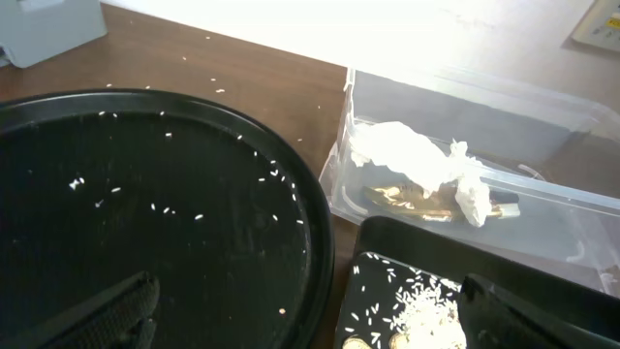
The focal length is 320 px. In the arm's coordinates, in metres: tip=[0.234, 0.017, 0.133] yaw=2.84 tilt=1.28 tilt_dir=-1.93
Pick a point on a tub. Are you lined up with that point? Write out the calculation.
Tub: pixel (542, 126)
Spot straight below the gripper: below the picture
Offset right in the picture ≈ 0.322 m
Offset up in the picture ≈ 0.297 m
Picture right, in the arm's axes = (cos(yaw), sin(yaw)) = (cos(2.84), sin(2.84)) = (-0.955, 0.297)
Picture up, in the arm's axes = (-sin(yaw), cos(yaw)) = (-0.297, -0.955)
Move = offset right · picture right + offset up · picture up = 0.322 · (-0.955, 0.297) + 0.297 · (-0.297, -0.955) = (-0.396, -0.188) m
Goal = tip + move = (0.234, 0.017) + (-0.396, -0.188) = (-0.162, -0.171) m
Distance to move = √((-0.396)² + (-0.188)²) = 0.438 m
Lined up (within 0.02 m)? 0.438 ≥ 0.02, so no
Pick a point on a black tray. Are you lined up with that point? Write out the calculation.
Black tray: pixel (407, 237)
Spot straight below the gripper: below the picture
Offset right in the picture ≈ 0.110 m
Offset up in the picture ≈ 0.120 m
Picture right, in the arm's axes = (cos(yaw), sin(yaw)) = (cos(2.84), sin(2.84)) = (-0.955, 0.297)
Picture up, in the arm's axes = (-sin(yaw), cos(yaw)) = (-0.297, -0.955)
Move = offset right · picture right + offset up · picture up = 0.110 · (-0.955, 0.297) + 0.120 · (-0.297, -0.955) = (-0.141, -0.082) m
Goal = tip + move = (0.234, 0.017) + (-0.141, -0.082) = (0.093, -0.065) m
Distance to move = √((-0.141)² + (-0.082)²) = 0.163 m
Lined up (within 0.02 m)? 0.163 ≥ 0.02, so no
